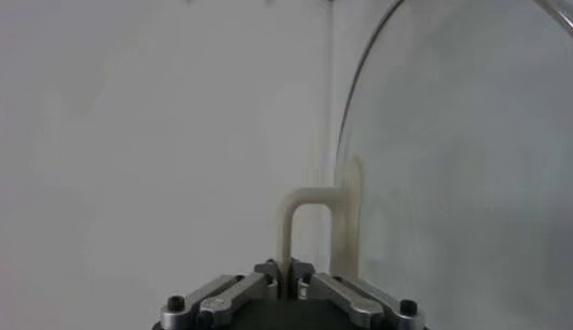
Q: Estimate how far from the lens the spot at pixel x=174, y=191 is.
A: 55.0 cm
Q: Which lies at the greater depth: the spot at pixel x=248, y=171 or the spot at pixel x=512, y=199?
A: the spot at pixel x=248, y=171
Q: Depth estimate for the spot at pixel x=295, y=188, please.
A: 56.6 cm
